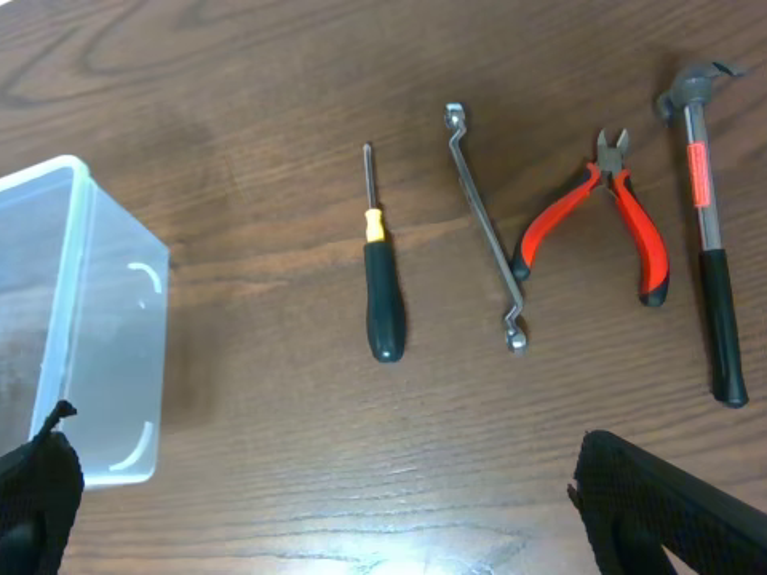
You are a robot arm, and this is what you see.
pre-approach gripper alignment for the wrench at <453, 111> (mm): right: 83; up: 35
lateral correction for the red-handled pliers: right
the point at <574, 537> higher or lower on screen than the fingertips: lower
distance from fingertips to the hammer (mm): 301
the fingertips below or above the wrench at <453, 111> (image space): below
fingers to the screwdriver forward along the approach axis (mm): 212
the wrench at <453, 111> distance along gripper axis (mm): 281
